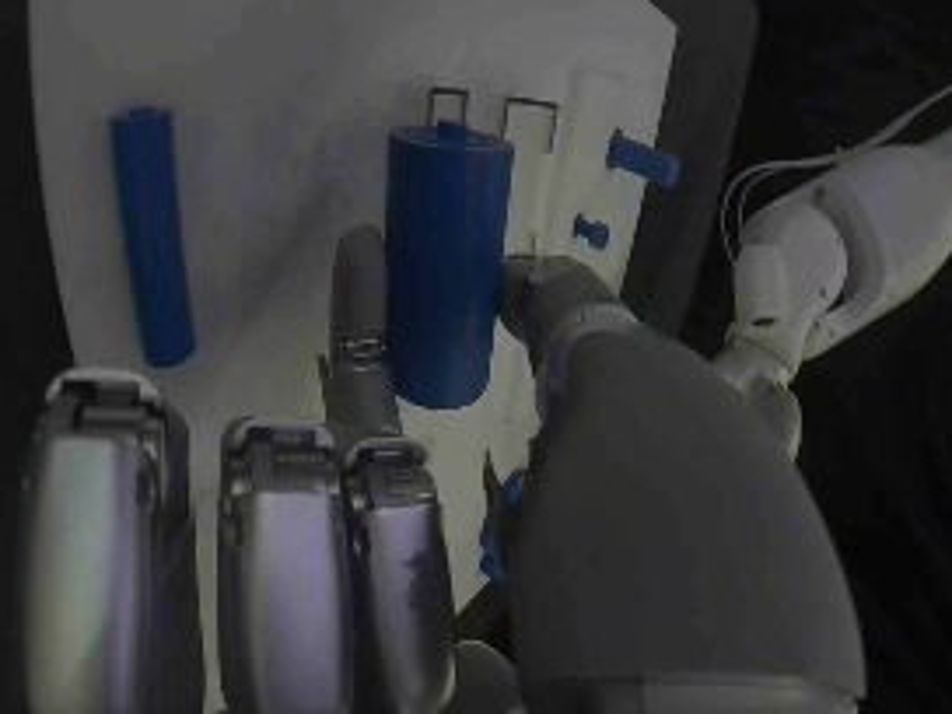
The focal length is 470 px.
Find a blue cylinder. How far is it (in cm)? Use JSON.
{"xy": [141, 141], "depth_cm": 8.5}
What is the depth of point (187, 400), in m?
0.130
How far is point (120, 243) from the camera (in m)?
0.100
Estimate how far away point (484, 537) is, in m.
0.337
